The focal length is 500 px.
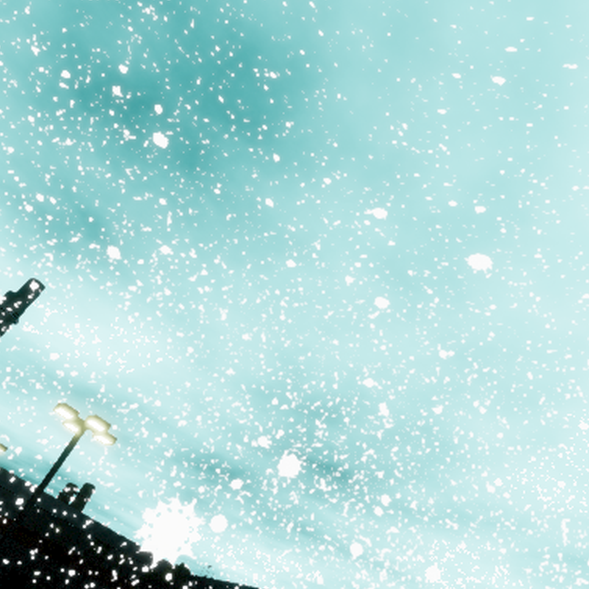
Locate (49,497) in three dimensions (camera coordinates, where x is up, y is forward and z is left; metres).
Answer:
(-15.12, 37.53, 17.71)

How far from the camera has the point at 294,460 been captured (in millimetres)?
3504

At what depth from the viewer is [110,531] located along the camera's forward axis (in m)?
40.0

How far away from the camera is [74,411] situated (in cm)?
1854

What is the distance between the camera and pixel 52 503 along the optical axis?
1478 inches

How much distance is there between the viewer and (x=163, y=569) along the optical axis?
4225cm

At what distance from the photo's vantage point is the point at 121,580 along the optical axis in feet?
131

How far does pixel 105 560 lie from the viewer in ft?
129

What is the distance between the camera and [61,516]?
37.8 meters

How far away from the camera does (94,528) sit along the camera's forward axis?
129 feet
